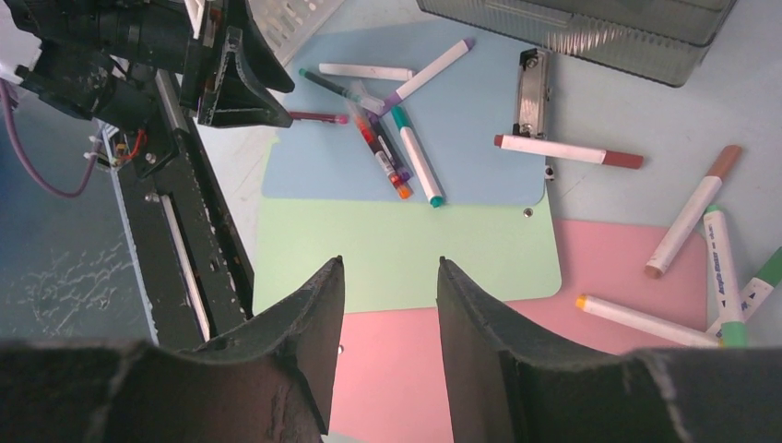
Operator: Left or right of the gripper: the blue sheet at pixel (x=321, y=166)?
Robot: left
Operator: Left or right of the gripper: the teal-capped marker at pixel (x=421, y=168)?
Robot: right
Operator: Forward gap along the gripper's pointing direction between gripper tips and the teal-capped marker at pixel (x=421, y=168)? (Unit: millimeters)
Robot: roughly 200 mm
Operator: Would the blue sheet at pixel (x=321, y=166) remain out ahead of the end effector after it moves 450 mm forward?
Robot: nope
